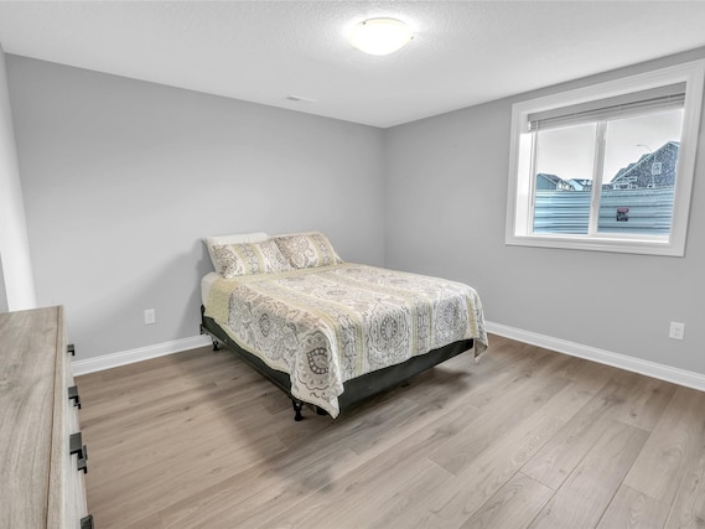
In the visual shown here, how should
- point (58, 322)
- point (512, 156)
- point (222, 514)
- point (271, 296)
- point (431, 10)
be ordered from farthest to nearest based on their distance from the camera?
point (512, 156), point (271, 296), point (431, 10), point (222, 514), point (58, 322)

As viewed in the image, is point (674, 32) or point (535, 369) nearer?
point (674, 32)

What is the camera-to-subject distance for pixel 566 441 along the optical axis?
1.96m

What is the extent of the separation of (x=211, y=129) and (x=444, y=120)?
2276mm

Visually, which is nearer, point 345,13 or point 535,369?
point 345,13

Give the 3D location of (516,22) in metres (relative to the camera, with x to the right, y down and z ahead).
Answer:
(0.88, -1.30, 1.97)

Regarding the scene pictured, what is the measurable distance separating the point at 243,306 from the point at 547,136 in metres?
2.91

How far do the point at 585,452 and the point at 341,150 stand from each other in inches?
136

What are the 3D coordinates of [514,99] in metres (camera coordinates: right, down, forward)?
(1.42, -1.44, 3.21)

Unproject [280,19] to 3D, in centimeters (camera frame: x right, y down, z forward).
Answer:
(-38, -129, 195)

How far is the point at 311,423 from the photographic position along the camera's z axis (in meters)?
2.15

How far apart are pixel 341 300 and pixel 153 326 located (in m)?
1.78

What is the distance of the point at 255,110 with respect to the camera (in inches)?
136

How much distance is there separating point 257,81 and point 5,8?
1410 mm

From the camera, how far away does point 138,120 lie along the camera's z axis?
9.48ft

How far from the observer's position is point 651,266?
8.51ft

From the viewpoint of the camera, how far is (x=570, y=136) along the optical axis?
3079 mm

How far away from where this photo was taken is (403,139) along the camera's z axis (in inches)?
169

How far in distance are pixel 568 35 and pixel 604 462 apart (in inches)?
91.2

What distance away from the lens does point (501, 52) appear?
91.7 inches

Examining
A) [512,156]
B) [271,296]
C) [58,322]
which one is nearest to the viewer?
[58,322]

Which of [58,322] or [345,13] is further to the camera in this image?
[345,13]

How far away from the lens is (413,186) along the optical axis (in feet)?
14.0
